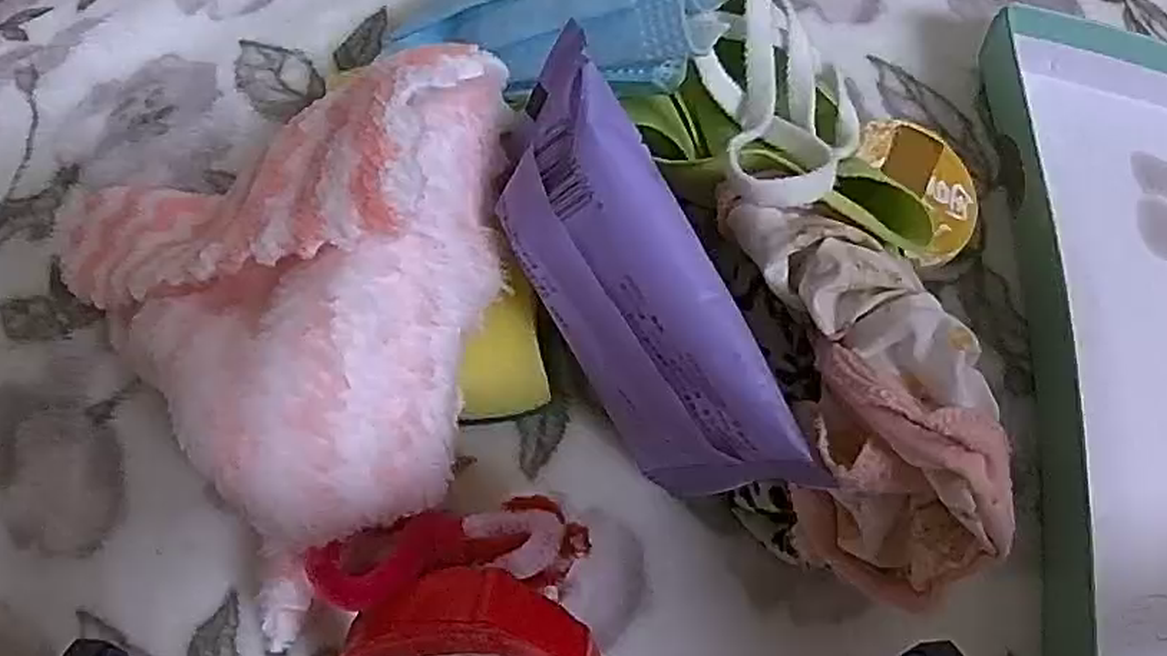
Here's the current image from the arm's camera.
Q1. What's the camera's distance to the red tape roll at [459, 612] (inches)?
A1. 6.9 in

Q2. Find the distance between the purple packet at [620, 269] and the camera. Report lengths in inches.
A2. 6.7 in

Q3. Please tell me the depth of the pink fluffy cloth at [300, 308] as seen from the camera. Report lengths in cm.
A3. 17.2 cm

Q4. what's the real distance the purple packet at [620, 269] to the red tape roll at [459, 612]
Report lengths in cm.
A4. 7.5 cm

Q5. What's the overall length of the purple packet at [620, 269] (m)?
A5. 0.092 m

